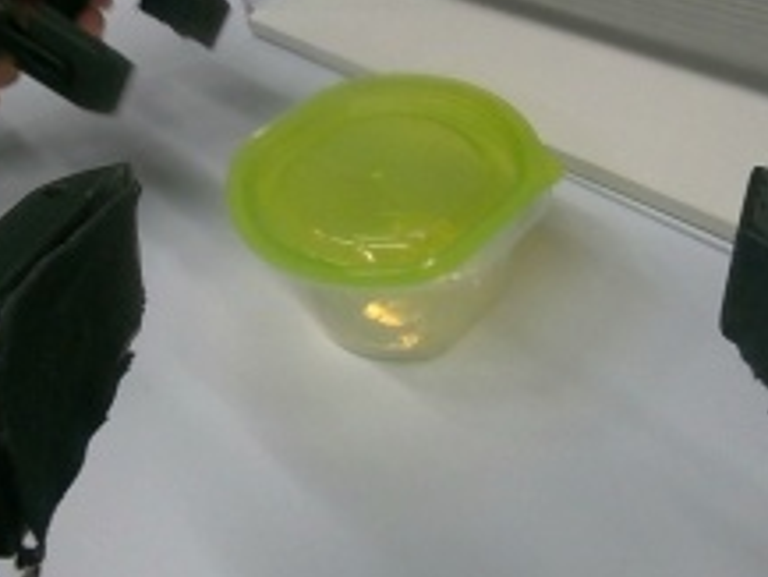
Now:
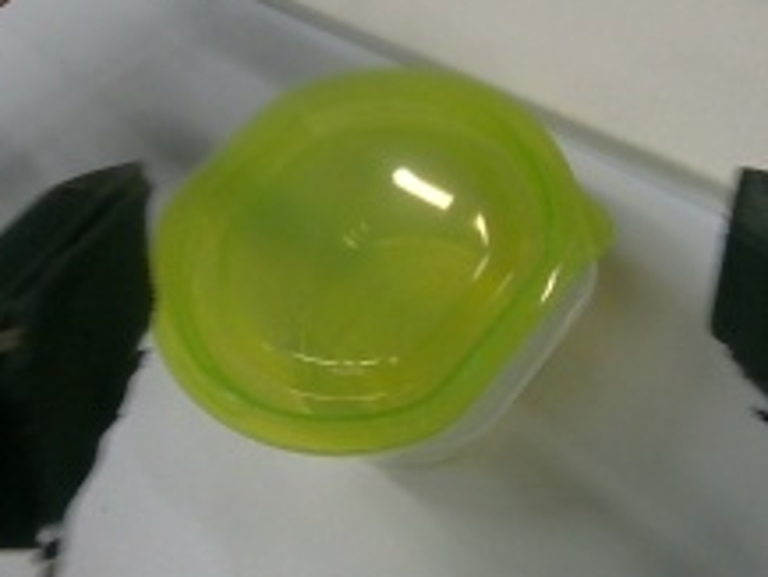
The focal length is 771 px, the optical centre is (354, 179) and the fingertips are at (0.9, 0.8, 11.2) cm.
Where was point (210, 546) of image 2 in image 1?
[229, 406]
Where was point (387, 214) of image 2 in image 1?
[401, 164]
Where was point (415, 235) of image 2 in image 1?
[423, 179]
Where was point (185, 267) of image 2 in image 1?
[257, 175]
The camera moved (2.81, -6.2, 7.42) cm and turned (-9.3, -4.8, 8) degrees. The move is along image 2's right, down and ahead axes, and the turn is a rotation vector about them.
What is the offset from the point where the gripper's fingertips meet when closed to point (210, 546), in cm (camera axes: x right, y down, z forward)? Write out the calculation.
Match in image 1: (229, 406)
Lens distortion: small
Without the rotation = (229, 406) rotated by (9.3, 4.8, -8) degrees = (320, 284)
Parallax in y = 284 - 546 = -262 px
Pixels from centre = 284 - 179 = 105 px
Depth = (focal length · move down - pixels from centre · move ahead) / parallax = (771 · (-6.2) - 105 · 7.42) / (-262) = (-4780.2 - 779.1) / (-262) = -5559.3 / (-262) = 21.2 cm
Right of the camera = (x - centre x) · depth / focal length = (210 - 354) · 21.2 / 771 = -4.0 cm
Down from the camera = (y - centre y) · depth / focal length = (546 - 179) · 21.2 / 771 = 10.1 cm
From the fingertips = (right, down, depth) - fingertips = (-4.0, 10.1, 21.2) - (0.9, 0.8, 11.2) = (-4.9, 9.3, 10.0) cm
Is that point where the fingertips would close? no
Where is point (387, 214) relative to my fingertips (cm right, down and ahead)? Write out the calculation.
Match in image 1: (401, 164)
Lens distortion: small
Without the rotation = (401, 164) rotated by (9.3, 4.8, -8) degrees = (456, 26)
Parallax in y = 26 - 214 = -188 px
Pixels from centre = 26 - 179 = -153 px
Depth = (focal length · move down - pixels from centre · move ahead) / parallax = (771 · (-6.2) - (-153) · 7.42) / (-188) = (-4780.2 - (-1135.26)) / (-188) = -3644.94 / (-188) = 19.4 cm
Right of the camera = (x - centre x) · depth / focal length = (387 - 354) · 19.4 / 771 = 0.8 cm
Down from the camera = (y - centre y) · depth / focal length = (214 - 179) · 19.4 / 771 = 0.9 cm
From the fingertips = (right, down, depth) - fingertips = (0.8, 0.9, 19.4) - (0.9, 0.8, 11.2) = (-0.1, 0.1, 8.2) cm
Is that point where the fingertips would close? no
